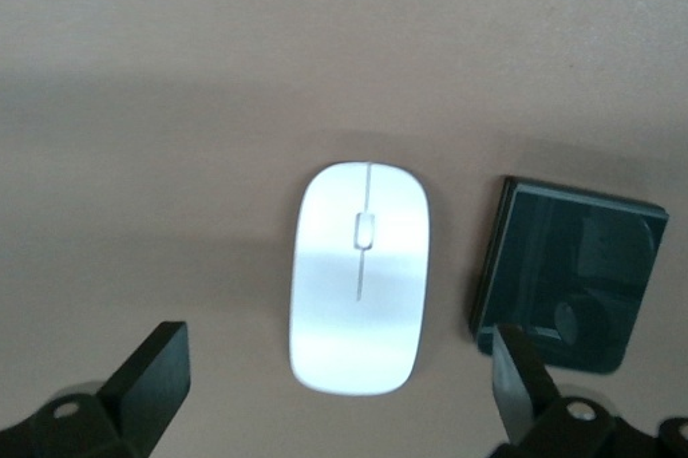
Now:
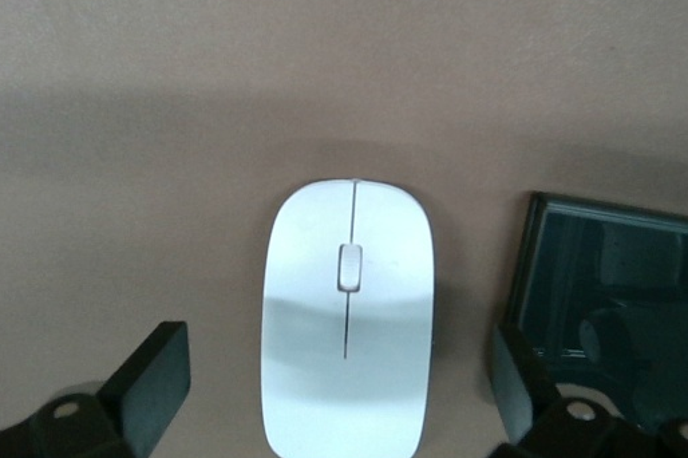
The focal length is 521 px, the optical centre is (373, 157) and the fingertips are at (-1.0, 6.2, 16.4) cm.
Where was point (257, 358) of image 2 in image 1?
[287, 301]
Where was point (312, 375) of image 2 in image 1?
[332, 315]
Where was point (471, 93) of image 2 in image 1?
[461, 97]
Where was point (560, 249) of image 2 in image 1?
[526, 221]
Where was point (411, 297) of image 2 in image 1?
[411, 256]
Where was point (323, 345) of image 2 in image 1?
[342, 291]
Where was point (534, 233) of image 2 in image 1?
[506, 209]
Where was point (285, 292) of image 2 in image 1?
[313, 249]
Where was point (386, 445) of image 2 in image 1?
[386, 372]
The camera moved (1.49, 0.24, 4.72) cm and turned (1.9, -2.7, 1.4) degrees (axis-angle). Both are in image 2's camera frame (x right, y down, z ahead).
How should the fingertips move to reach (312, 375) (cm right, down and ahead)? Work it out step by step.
In image 1: (332, 315)
Lens distortion: small
Corrected for the turn = (332, 315) rotated by (-1.9, 2.7, -1.4) degrees = (360, 334)
Parallax in x = 360 − 312 = 48 px
Pixels from centre = 360 − 373 = -13 px
Depth = (focal length × move right − pixels from centre × move ahead) / parallax = (521 × 1.49 − (-13) × 4.72) / 48 = (776.29 − (-61.36)) / 48 = 837.65 / 48 = 17.5 cm
Right of the camera = (x − centre x) × depth / focal length = (312 − 373) × 17.5 / 521 = -2.0 cm
Down from the camera = (y − centre y) × depth / focal length = (375 − 157) × 17.5 / 521 = 7.3 cm
Offset = (right, down, depth) − fingertips = (-2.0, 7.3, 17.5) − (-1.0, 6.2, 16.4) = (-1.0, 1.1, 1.1) cm
Between the fingers? maybe
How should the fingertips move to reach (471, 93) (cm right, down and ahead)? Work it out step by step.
In image 1: (461, 97)
Lens distortion: small
Corrected for the turn = (461, 97) rotated by (-1.9, 2.7, -1.4) degrees = (485, 112)
Parallax in y = 112 − 93 = 19 px
Pixels from centre = 112 − 157 = -45 px
Depth = (focal length × move down − pixels from centre × move ahead) / parallax = (521 × 0.24 − (-45) × 4.72) / 19 = (125.04 − (-212.4)) / 19 = 337.44 / 19 = 17.8 cm
Right of the camera = (x − centre x) × depth / focal length = (471 − 373) × 17.8 / 521 = 3.3 cm
Down from the camera = (y − centre y) × depth / focal length = (93 − 157) × 17.8 / 521 = -2.2 cm
Offset = (right, down, depth) − fingertips = (3.3, -2.2, 17.8) − (-1.0, 6.2, 16.4) = (4.3, -8.4, 1.4) cm
Between the fingers? no
